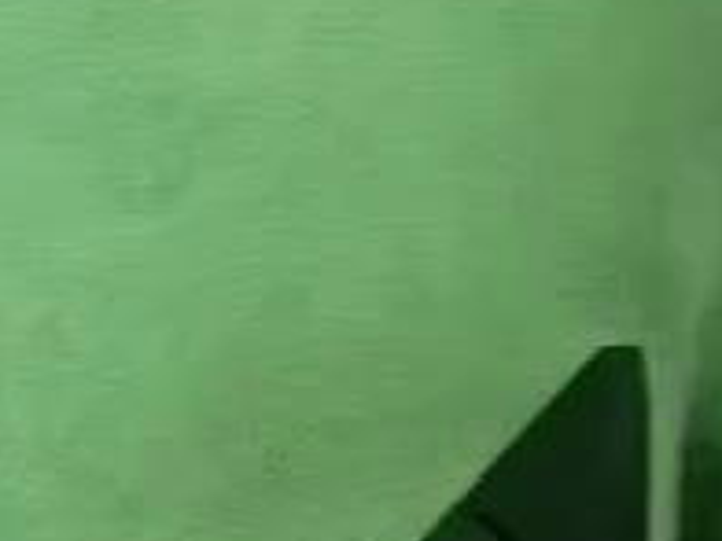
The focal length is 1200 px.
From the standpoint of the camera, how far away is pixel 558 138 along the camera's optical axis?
0.417 ft

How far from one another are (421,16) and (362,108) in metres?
0.01

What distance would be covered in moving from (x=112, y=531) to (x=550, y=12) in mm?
75

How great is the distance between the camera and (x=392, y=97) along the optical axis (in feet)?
0.43

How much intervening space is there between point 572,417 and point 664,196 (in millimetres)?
44

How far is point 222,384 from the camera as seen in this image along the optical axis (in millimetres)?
139

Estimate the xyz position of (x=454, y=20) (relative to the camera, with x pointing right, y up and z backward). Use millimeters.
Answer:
(10, 27, -129)

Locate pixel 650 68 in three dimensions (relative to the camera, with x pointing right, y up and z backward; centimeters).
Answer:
(3.0, 2.1, -12.3)

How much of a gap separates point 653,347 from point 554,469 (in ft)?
0.17

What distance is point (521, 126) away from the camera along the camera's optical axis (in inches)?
5.05

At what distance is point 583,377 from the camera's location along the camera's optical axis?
96 millimetres

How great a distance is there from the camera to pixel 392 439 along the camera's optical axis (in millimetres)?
136

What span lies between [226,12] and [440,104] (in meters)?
0.03

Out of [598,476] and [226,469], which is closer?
[598,476]

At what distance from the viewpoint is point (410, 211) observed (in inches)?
5.21

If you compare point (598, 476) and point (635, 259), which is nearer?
point (598, 476)

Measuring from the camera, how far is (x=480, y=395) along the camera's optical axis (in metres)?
0.13

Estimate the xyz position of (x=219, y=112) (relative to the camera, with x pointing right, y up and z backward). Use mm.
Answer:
(-15, 17, -136)

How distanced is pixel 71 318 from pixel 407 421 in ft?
0.13

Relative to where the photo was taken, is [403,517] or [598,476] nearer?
[598,476]

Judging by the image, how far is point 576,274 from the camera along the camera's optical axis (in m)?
0.13
